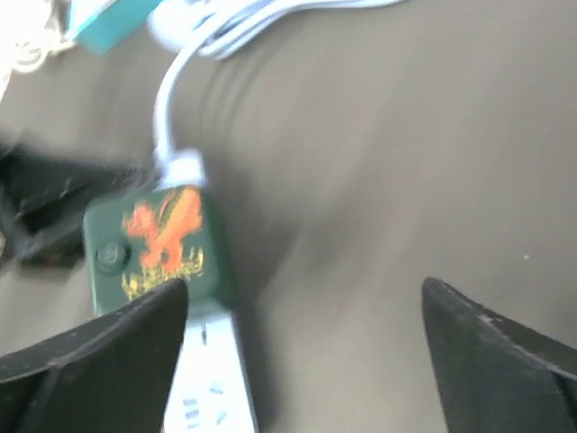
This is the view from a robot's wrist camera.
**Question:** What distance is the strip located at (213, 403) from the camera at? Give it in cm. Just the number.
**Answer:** 21.9

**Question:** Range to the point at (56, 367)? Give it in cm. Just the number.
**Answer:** 7.7

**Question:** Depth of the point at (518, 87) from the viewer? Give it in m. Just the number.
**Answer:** 0.191

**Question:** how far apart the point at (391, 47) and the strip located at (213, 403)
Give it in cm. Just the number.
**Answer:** 20.9

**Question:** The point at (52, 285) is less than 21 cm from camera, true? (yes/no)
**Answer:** no

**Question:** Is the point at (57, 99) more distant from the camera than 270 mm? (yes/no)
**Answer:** yes

